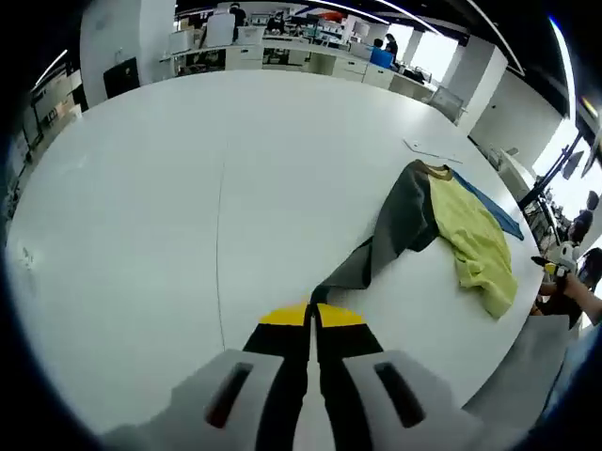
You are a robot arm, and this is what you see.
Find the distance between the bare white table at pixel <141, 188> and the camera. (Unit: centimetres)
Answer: Approximately 23.1 cm.
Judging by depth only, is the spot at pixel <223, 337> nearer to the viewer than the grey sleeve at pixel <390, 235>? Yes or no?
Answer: yes
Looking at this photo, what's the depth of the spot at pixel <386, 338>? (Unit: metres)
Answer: Maybe 0.188 m.
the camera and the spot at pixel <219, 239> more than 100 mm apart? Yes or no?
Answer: yes
